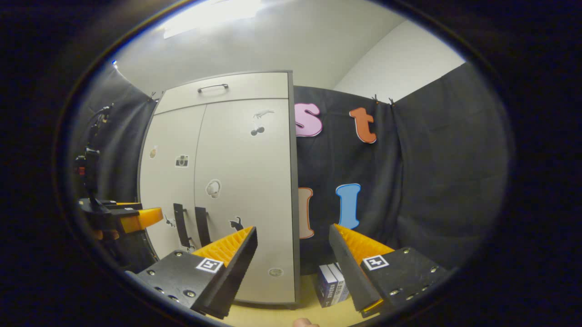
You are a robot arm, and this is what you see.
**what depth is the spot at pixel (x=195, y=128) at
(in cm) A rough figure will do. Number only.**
35

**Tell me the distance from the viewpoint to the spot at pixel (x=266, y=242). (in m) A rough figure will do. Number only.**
0.32

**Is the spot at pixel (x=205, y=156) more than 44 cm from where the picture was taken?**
No.

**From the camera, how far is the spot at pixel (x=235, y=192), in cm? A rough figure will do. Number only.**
33

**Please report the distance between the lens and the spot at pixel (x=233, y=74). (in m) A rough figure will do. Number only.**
0.42

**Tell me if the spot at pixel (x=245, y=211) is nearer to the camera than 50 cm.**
Yes.

